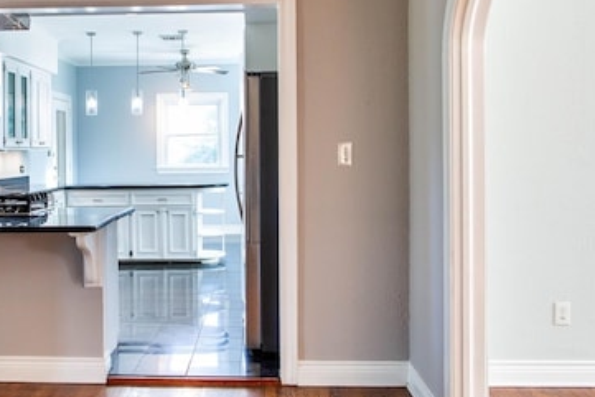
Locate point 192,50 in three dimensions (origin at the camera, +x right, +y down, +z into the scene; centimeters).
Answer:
(-135, -190, 809)

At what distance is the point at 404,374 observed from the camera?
3454 millimetres

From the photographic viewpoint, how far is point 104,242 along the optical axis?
11.0ft

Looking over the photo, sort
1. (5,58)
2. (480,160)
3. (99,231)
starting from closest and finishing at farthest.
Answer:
(480,160)
(99,231)
(5,58)

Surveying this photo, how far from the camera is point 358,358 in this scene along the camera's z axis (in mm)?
3448

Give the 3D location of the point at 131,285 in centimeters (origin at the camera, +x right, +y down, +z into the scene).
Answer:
(-147, 77, 561)

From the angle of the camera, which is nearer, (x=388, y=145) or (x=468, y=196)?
(x=468, y=196)

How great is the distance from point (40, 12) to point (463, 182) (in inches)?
90.6

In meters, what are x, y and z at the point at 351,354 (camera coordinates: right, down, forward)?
(0.27, 0.81, 3.45)

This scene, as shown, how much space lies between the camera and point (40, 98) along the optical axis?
21.7 ft

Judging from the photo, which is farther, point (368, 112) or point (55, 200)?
point (55, 200)

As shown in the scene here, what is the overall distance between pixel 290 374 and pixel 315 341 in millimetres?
212

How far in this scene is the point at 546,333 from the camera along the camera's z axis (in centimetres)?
354

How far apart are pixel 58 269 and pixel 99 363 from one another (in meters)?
0.54

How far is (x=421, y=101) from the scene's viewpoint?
3.14 meters

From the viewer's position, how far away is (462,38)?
2.61 metres

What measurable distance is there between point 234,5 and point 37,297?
187 centimetres

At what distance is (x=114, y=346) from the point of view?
362 cm

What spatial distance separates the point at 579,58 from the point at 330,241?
1.55 meters

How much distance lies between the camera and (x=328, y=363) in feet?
11.3

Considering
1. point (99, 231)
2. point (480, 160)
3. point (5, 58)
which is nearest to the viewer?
point (480, 160)

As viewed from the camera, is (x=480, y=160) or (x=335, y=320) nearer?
(x=480, y=160)

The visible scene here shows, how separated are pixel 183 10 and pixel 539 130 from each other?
1.94 meters
